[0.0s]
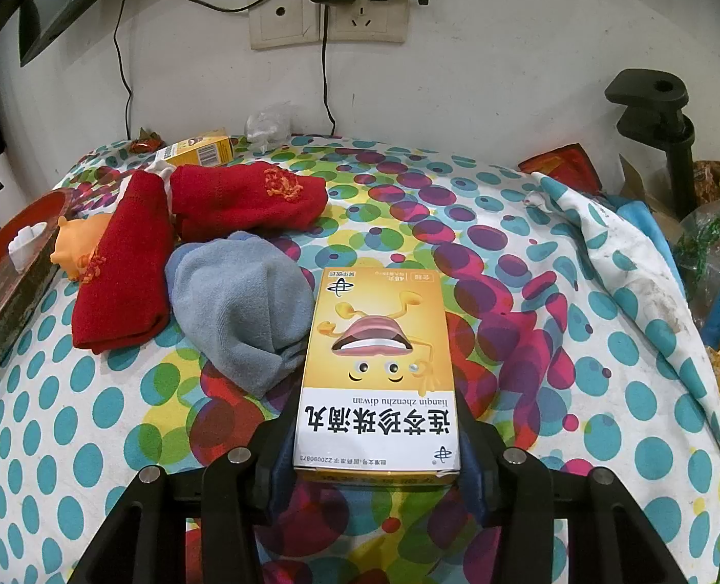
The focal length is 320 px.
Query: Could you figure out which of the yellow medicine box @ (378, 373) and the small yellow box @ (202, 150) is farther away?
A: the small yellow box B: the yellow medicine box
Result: A
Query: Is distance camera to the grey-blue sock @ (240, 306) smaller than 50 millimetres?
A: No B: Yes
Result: A
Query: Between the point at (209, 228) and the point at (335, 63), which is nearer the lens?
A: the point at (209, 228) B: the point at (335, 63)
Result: A
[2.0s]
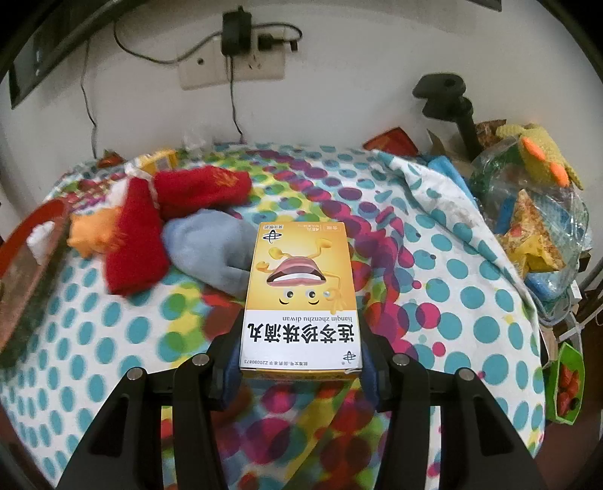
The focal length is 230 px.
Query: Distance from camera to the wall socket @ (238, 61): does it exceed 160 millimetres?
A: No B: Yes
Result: B
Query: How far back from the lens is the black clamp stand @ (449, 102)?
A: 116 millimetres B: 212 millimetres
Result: B
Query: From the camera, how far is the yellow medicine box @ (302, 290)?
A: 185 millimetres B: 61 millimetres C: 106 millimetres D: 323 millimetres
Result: C
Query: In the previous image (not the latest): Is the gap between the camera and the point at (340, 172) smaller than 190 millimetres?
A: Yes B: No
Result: B
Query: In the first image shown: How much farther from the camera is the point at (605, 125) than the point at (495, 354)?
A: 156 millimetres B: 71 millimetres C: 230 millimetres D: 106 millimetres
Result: B
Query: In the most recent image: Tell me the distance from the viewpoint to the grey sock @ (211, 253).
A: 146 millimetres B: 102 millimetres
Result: A
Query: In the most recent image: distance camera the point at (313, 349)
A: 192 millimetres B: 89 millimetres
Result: B
